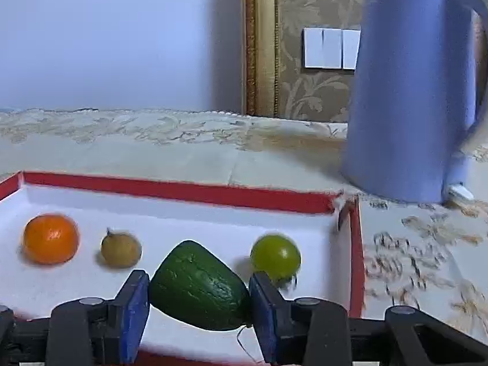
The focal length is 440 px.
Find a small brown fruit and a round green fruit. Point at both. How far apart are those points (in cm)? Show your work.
Small brown fruit: at (121, 249), depth ≈ 30.4 cm
Round green fruit: at (275, 255), depth ≈ 28.1 cm
Offset across the image ≈ 10.6 cm
Depth offset = 30.4 - 28.1 = 2.3 cm
Total distance = √(offset across the image² + depth offset²) = √(10.6² + 2.3²) = 10.8 cm
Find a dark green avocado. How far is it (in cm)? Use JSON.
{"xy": [201, 287], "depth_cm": 12.8}
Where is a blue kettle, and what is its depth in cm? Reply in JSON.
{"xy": [413, 92], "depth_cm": 37.6}
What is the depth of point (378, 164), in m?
0.419
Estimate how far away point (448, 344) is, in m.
0.072
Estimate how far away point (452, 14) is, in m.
0.341
